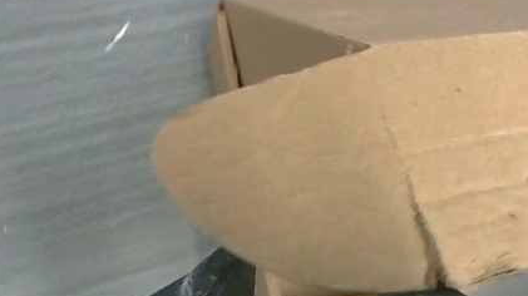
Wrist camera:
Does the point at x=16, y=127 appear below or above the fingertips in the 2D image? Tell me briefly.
The point at x=16, y=127 appears above the fingertips in the 2D image.
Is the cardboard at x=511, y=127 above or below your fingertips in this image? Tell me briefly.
In the image, the cardboard at x=511, y=127 is above the fingertips.
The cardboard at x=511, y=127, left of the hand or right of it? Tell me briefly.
The cardboard at x=511, y=127? right.
